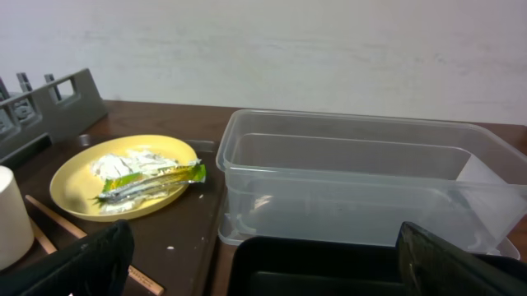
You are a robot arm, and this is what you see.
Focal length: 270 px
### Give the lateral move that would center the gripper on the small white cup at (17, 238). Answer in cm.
23.7 cm to the left, approximately.

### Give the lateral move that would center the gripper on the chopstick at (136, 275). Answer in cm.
12.0 cm to the left, approximately.

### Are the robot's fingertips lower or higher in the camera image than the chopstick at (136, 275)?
The robot's fingertips are higher in the camera image.

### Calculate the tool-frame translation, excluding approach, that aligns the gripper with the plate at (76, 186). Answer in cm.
You'd move 24.8 cm to the left and 12.4 cm down.

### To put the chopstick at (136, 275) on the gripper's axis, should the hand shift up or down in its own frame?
Move the gripper down.

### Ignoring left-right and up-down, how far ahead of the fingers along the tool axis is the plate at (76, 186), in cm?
Approximately 22.6 cm.

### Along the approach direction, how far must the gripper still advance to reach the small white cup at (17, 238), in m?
Close to 0.124 m.

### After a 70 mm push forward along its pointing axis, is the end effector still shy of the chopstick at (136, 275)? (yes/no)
yes

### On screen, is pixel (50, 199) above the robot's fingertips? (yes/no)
Yes.

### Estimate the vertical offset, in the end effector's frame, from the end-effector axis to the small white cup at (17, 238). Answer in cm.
Go 11.7 cm down.

